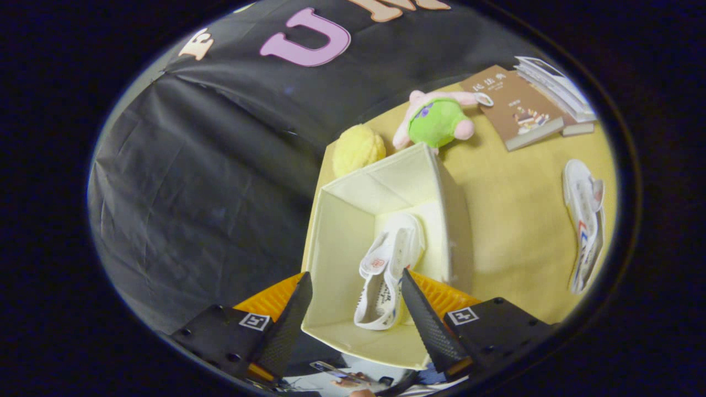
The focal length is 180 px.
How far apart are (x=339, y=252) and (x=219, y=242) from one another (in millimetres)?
575

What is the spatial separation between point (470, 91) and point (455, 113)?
0.183 metres

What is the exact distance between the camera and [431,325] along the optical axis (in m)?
0.071

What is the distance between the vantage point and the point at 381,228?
0.363m

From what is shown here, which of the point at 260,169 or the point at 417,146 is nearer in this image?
the point at 417,146

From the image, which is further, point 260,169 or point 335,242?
point 260,169

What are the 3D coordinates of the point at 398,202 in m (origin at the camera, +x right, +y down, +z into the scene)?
(0.075, -0.007, 0.322)

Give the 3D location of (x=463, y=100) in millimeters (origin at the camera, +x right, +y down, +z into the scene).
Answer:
(221, -250, 264)

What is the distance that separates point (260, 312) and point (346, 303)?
230 mm

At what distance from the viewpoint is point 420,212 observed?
324 mm

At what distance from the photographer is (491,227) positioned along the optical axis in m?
0.234

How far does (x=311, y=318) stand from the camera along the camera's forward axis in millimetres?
212

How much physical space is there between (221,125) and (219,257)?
25.09 inches

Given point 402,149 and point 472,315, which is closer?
point 472,315

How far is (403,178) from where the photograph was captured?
248 millimetres

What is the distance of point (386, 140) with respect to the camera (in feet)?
1.592

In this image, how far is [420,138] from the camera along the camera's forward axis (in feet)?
1.026

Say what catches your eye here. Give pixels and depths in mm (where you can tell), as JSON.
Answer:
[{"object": "brown book", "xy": [515, 107]}, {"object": "yellow fluffy ball", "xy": [357, 149], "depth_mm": 418}, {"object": "cream fabric storage box", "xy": [345, 220], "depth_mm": 317}]
